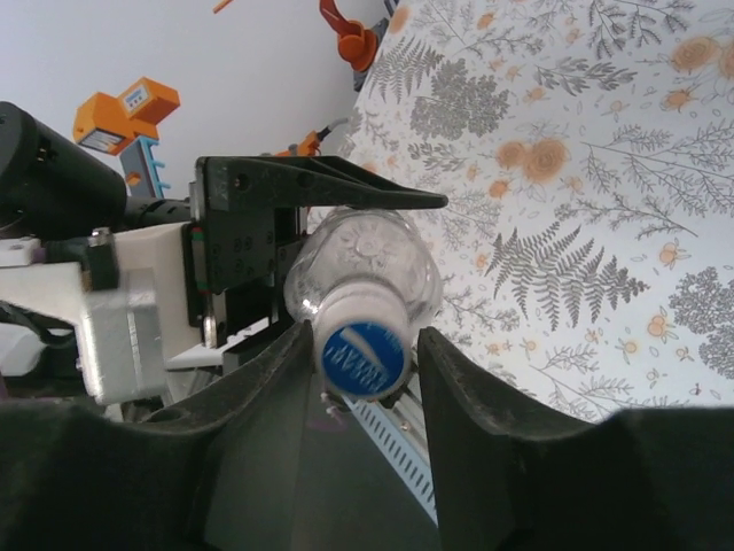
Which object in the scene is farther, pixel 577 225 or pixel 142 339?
pixel 577 225

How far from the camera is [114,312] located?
0.497 feet

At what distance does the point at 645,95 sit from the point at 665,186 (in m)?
0.088

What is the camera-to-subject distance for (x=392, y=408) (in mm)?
558

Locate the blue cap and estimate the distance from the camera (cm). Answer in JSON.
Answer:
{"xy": [362, 356], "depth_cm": 12.8}

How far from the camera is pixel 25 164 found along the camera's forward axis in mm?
193

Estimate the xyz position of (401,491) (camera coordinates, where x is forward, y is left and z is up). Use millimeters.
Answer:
(528, -38, -256)

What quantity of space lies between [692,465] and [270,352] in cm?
9.4

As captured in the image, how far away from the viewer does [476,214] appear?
20.16 inches

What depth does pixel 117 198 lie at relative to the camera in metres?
0.236

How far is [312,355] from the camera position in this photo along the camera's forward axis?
0.133m

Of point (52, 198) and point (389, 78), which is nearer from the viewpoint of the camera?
point (52, 198)

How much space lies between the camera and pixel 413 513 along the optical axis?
1.675ft

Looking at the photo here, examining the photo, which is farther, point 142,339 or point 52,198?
point 52,198

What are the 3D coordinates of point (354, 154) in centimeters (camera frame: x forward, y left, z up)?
(70.3, 2.2, 18.6)

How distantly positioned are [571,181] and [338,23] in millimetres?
488

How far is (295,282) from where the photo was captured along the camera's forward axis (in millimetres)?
189

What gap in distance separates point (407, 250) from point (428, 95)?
0.476m
